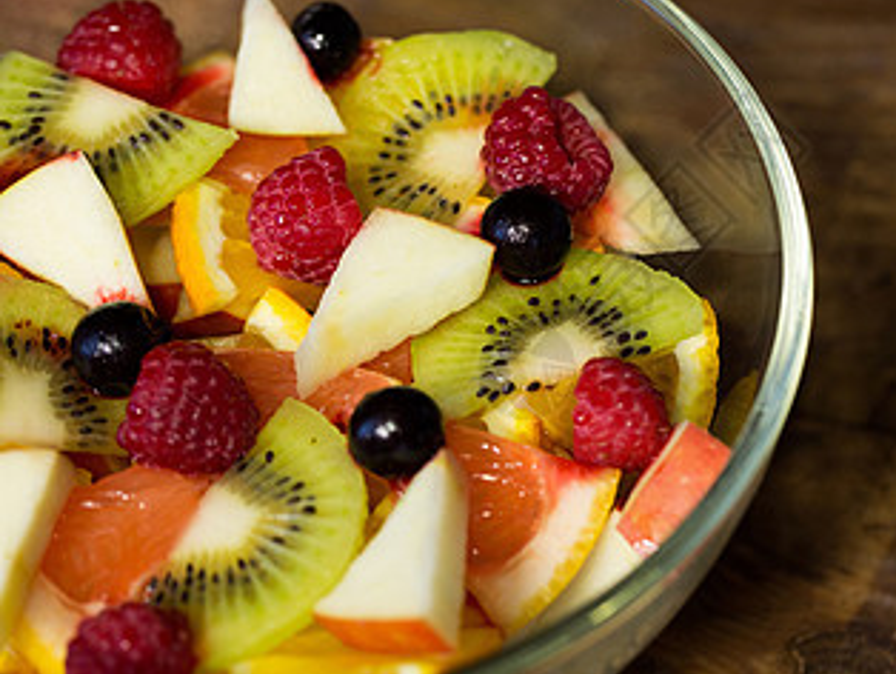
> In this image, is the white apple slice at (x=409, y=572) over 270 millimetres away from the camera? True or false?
true
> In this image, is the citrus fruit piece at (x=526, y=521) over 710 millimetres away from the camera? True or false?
false
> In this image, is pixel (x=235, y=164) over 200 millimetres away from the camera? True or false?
true
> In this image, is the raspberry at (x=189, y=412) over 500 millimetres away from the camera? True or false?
false
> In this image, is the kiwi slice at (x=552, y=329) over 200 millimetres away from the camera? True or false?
true
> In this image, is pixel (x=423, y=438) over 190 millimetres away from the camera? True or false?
true
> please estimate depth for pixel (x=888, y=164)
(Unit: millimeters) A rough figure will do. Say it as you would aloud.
five hundred one millimetres
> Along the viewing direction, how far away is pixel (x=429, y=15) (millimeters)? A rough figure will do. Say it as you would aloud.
four hundred seventy-two millimetres
